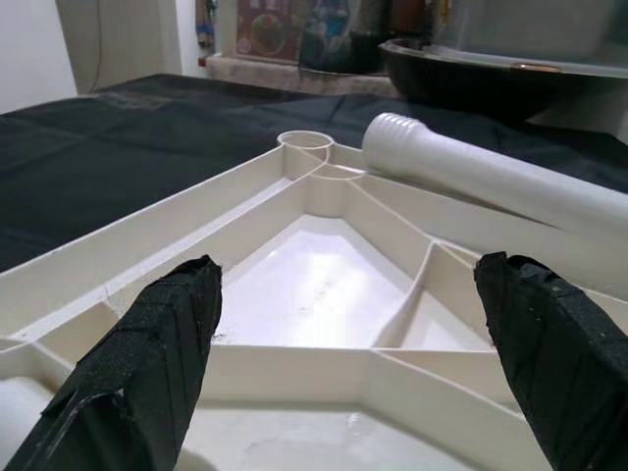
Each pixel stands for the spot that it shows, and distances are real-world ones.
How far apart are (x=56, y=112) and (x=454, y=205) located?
496 mm

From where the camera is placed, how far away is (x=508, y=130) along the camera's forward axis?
1.889 ft

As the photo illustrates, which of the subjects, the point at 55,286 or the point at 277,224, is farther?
the point at 277,224

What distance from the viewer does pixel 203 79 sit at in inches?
29.19

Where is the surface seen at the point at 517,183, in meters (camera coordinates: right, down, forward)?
(0.135, -0.031, 0.262)

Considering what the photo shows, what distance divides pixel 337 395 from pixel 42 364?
11.0cm

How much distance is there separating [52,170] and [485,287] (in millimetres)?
385

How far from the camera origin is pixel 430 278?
0.738 ft

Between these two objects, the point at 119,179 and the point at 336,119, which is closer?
the point at 119,179

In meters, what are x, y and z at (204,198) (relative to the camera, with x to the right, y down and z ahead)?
(-0.073, -0.022, 0.267)

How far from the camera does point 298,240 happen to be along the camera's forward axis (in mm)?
264

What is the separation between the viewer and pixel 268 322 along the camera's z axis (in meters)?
0.198

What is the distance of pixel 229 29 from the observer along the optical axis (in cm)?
97.4

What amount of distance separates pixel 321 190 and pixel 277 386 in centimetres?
16.4

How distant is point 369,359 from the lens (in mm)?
153

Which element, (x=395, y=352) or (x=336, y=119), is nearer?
(x=395, y=352)

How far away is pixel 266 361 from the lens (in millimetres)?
153

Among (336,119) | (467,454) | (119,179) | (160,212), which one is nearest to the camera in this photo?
(467,454)

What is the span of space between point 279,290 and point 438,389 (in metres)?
0.100

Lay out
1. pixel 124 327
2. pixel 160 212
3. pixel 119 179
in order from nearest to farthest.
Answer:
pixel 124 327 → pixel 160 212 → pixel 119 179

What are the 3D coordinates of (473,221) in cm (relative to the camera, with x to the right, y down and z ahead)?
(11.1, -0.7, 27.4)

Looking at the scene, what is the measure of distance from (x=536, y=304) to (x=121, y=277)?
202 mm

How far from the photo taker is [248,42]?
0.972 meters
